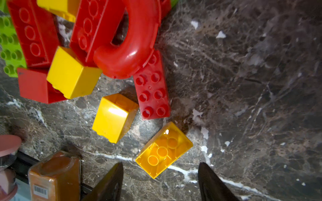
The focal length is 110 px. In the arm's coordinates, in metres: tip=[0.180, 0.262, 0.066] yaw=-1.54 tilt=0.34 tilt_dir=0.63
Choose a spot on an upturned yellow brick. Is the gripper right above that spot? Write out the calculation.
Upturned yellow brick: pixel (163, 150)
Going straight down, the gripper lands at: (164, 147)
Error right in the image ~ 0.000 m
Error up in the image ~ -0.004 m
Image right, in the arm's axes = (cos(yaw), sin(yaw)) = (cos(-1.54), sin(-1.54)) = (0.031, -1.000)
Image up, in the arm's axes = (-sin(yaw), cos(yaw)) = (1.000, 0.031)
Move = error right * image right + error up * image up = 0.000 * (0.031, -1.000) + (-0.004) * (1.000, 0.031) = (-0.004, 0.000) m
Target = tip + move = (0.180, 0.262) + (-0.004, 0.000) = (0.176, 0.262) m
Distance to move = sqrt((-0.004)**2 + 0.000**2) = 0.004 m
Lined up (within 0.02 m)? 0.004 < 0.02, so yes
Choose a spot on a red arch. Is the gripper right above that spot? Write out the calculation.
Red arch: pixel (128, 43)
Going straight down, the gripper lands at: (164, 147)
Error right in the image ~ -0.030 m
Error up in the image ~ 0.098 m
Image right, in the arm's axes = (cos(yaw), sin(yaw)) = (cos(-1.54), sin(-1.54)) = (0.031, -1.000)
Image up, in the arm's axes = (-sin(yaw), cos(yaw)) = (1.000, 0.031)
Move = error right * image right + error up * image up = -0.030 * (0.031, -1.000) + 0.098 * (1.000, 0.031) = (0.097, 0.033) m
Target = tip + move = (0.180, 0.262) + (0.097, 0.033) = (0.277, 0.295) m
Distance to move = sqrt(0.097**2 + 0.033**2) = 0.102 m
Lined up (within 0.02 m)? 0.102 >= 0.02, so no
